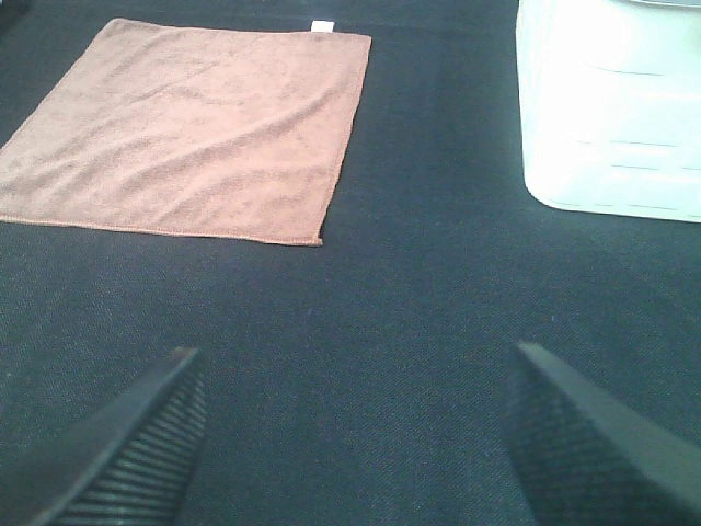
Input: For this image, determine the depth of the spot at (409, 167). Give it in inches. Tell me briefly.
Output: 20.1 inches, roughly.
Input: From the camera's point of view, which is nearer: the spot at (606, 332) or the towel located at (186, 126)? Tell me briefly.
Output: The spot at (606, 332) is the nearer one.
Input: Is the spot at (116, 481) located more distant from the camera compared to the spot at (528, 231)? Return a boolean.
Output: False
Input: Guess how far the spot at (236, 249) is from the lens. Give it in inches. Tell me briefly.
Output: I'd estimate 17.8 inches.
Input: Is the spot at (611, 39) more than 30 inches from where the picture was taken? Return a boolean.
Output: False
